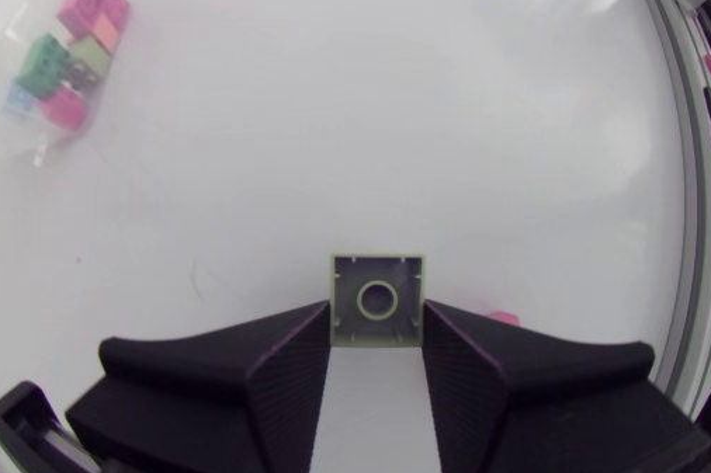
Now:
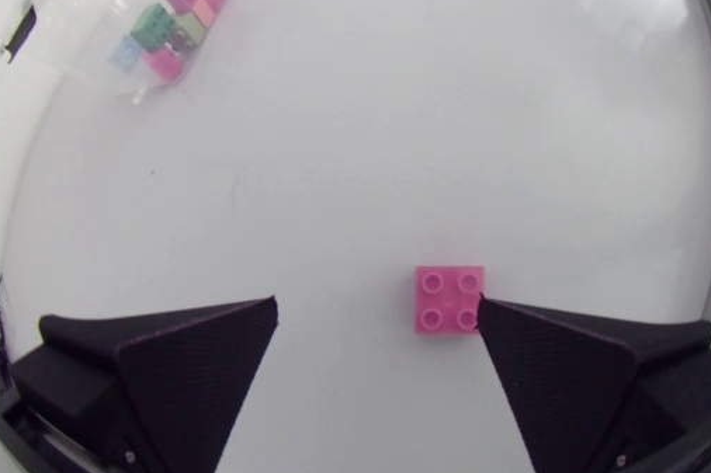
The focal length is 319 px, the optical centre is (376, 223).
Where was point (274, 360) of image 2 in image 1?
hidden
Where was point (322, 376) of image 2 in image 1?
[366, 452]
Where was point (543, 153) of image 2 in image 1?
[541, 176]
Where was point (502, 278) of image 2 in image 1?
[522, 313]
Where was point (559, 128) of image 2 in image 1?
[551, 145]
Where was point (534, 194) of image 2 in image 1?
[539, 221]
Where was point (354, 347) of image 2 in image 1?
[394, 417]
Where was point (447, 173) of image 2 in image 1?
[454, 216]
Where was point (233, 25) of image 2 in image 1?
[142, 46]
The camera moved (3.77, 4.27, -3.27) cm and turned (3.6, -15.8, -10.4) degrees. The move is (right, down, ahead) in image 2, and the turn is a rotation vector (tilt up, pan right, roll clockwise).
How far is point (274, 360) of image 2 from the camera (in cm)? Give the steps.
Same point in image 1: hidden, so can't triangulate
Depth by eye: about 16.3 cm
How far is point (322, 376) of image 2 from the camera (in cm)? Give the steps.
Same point in image 1: (366, 452)
Lens distortion: too large to triangulate
Depth by eye: about 15.7 cm
